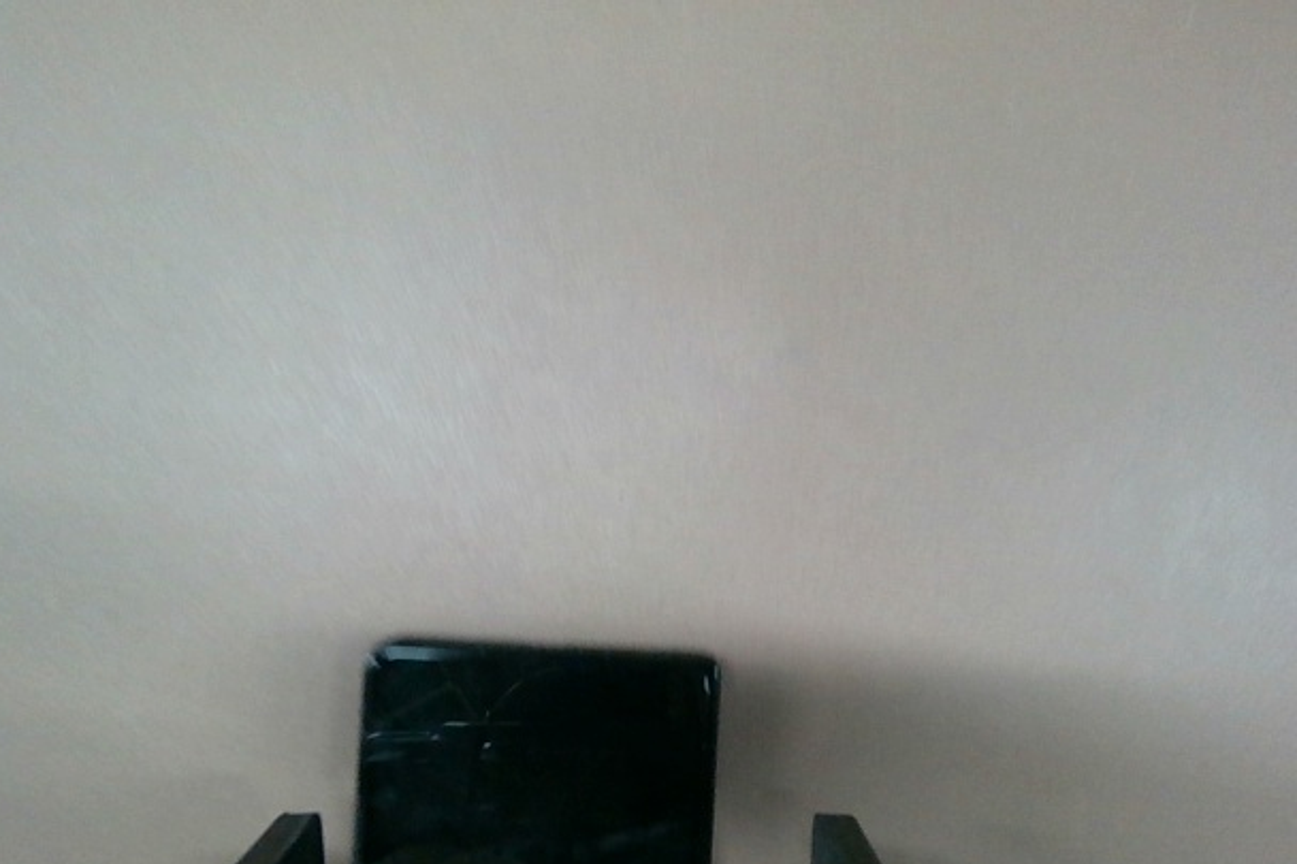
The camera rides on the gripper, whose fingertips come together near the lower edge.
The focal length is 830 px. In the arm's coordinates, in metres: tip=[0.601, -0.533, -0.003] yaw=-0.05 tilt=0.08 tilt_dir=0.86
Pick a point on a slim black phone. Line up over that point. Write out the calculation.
Slim black phone: pixel (536, 779)
Going straight down, the gripper lands at: (569, 833)
Error right in the image ~ -0.006 m
Error up in the image ~ 0.015 m
Image right, in the arm's axes = (cos(yaw), sin(yaw)) = (cos(-0.05), sin(-0.05)) = (0.999, -0.050)
Image up, in the arm's axes = (-sin(yaw), cos(yaw)) = (0.050, 0.999)
Move = error right * image right + error up * image up = -0.006 * (0.999, -0.050) + 0.015 * (0.050, 0.999) = (-0.005, 0.015) m
Target = tip + move = (0.601, -0.533) + (-0.005, 0.015) = (0.596, -0.518) m
Length of the move = sqrt((-0.005)**2 + 0.015**2) = 0.016 m
Lined up already (within 0.02 m)? 0.016 < 0.02, so yes
